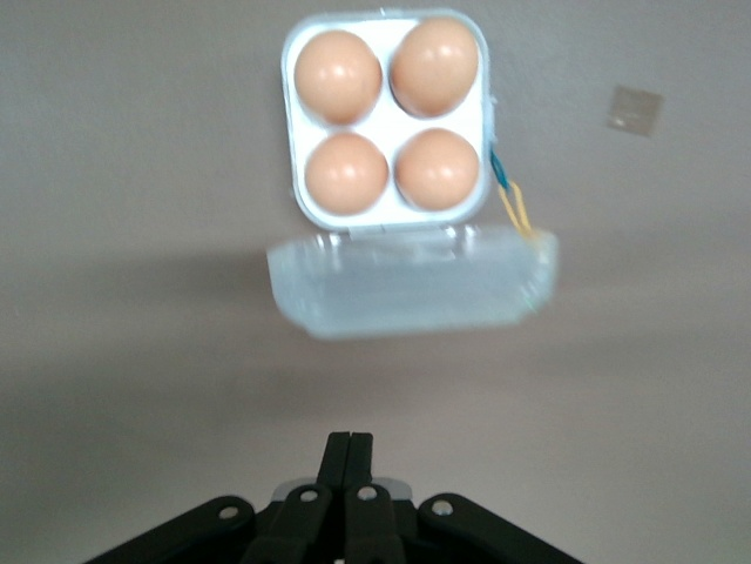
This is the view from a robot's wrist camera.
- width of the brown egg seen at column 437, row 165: 4cm
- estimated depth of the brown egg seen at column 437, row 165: 22cm
